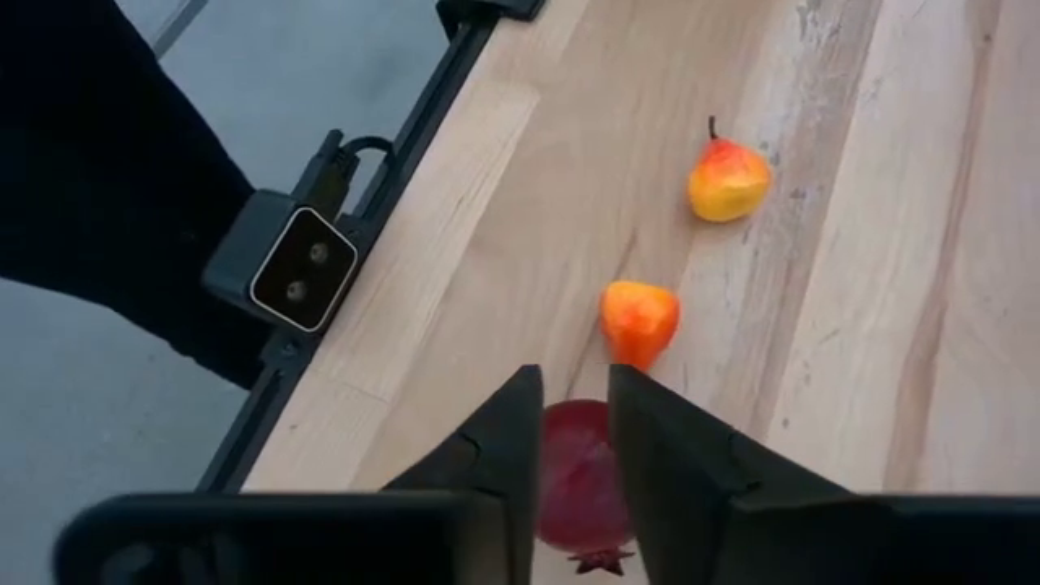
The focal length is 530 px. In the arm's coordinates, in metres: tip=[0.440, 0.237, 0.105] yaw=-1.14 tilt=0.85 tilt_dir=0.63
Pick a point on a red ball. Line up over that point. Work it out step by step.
Red ball: at (580, 472)
Going straight down, the gripper lands at: (597, 439)
Gap right in the picture ≈ -0.005 m
Gap up in the picture ≈ -0.009 m
Picture right, in the arm's axes = (cos(yaw), sin(yaw)) = (cos(-1.14), sin(-1.14)) = (0.418, -0.909)
Picture up, in the arm's axes = (-sin(yaw), cos(yaw)) = (0.909, 0.418)
Move = gap right · picture right + gap up · picture up = -0.005 · (0.418, -0.909) + (-0.009) · (0.909, 0.418) = (-0.010, 0.001) m
Target = tip + move = (0.440, 0.237) + (-0.010, 0.001) = (0.430, 0.238) m
Distance to move = √((-0.010)² + 0.001²) = 0.010 m
Lined up before the move (within 0.02 m)? 0.010 < 0.02, so yes
